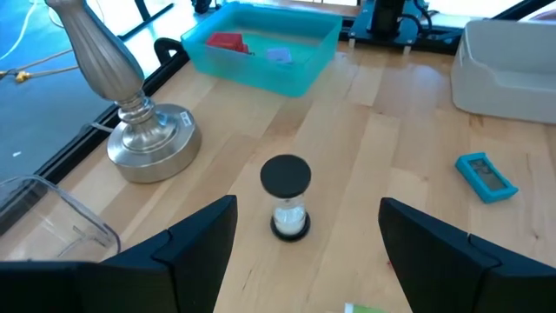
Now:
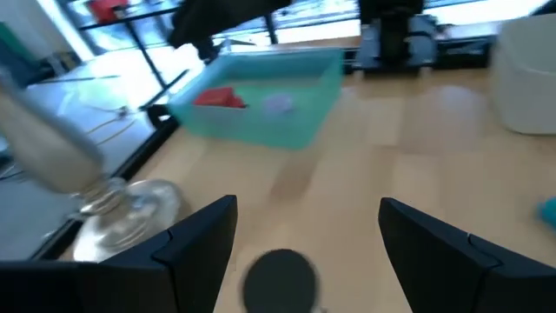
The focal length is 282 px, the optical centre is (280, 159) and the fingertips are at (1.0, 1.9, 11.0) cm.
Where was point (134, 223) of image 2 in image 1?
[157, 137]
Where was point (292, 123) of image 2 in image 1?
[291, 75]
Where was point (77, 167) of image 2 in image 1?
[125, 81]
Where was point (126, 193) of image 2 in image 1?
[153, 111]
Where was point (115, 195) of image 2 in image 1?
[147, 110]
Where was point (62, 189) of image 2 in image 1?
[109, 97]
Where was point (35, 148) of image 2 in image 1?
[97, 59]
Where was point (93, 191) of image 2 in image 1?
[130, 104]
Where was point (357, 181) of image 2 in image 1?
[338, 130]
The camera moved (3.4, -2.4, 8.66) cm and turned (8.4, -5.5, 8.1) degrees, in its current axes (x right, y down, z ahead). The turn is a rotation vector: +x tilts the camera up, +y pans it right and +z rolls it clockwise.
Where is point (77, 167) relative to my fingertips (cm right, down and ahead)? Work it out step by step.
In image 1: (125, 81)
Lens distortion: small
Corrected for the turn = (125, 81) rotated by (-8.4, 5.5, -8.1) degrees = (156, 146)
Parallax in x = 156 − 77 = 79 px
Pixels from centre = 156 − 280 = -124 px
Depth = (focal length × move right − pixels from centre × move ahead) ÷ parallax = (282 × 3.4 − (-124) × 8.66) ÷ 79 = (958.8 − (-1073.84)) ÷ 79 = 2032.64 ÷ 79 = 25.7 cm
Right of the camera ≈ -18.7 cm
Down from the camera ≈ 0.7 cm
Offset = (right, down, depth) − fingertips = (-18.7, 0.7, 25.7) − (1.0, 1.9, 11.0) = (-19.7, -1.2, 14.7) cm
Would closing now pinch that exact spot? no
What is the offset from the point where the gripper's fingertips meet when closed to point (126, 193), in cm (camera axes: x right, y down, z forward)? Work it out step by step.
In image 1: (153, 111)
Lens distortion: small
Corrected for the turn = (153, 111) rotated by (-8.4, 5.5, -8.1) degrees = (183, 169)
Parallax in x = 183 − 126 = 57 px
Pixels from centre = 183 − 280 = -97 px
Depth = (focal length × move right − pixels from centre × move ahead) ÷ parallax = (282 × 3.4 − (-97) × 8.66) ÷ 57 = (958.8 − (-840.02)) ÷ 57 = 1798.82 ÷ 57 = 31.6 cm
Right of the camera = (x − centre x) × depth ÷ focal length = (126 − 280) × 31.6 ÷ 282 = -17.3 cm
Down from the camera = (y − centre y) × depth ÷ focal length = (193 − 159) × 31.6 ÷ 282 = 3.8 cm
Offset = (right, down, depth) − fingertips = (-17.3, 3.8, 31.6) − (1.0, 1.9, 11.0) = (-18.3, 1.9, 20.6) cm
Would closing now pinch that exact spot? no
